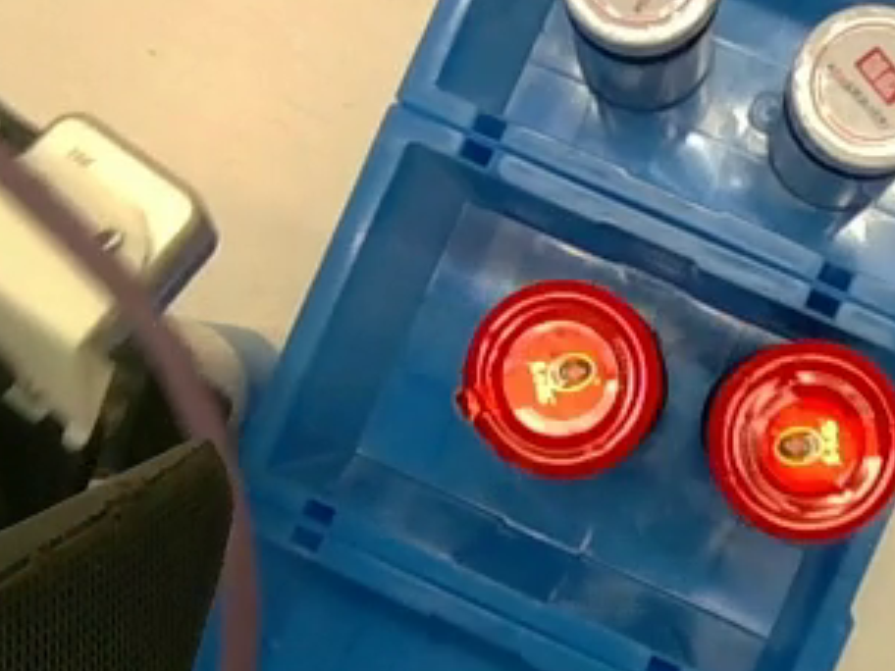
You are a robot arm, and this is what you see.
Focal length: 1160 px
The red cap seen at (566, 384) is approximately 65 mm in width.
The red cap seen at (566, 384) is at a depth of 384 mm.
